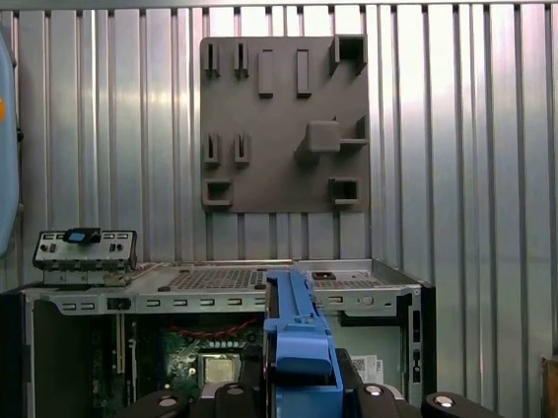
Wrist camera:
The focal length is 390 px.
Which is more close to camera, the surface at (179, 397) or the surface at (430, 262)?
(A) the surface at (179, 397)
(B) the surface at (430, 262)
A
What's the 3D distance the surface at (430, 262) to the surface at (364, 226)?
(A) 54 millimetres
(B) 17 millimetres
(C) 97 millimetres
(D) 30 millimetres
C
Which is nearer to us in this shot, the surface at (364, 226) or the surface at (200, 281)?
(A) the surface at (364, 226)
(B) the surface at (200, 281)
B
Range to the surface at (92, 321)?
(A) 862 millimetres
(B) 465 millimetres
B
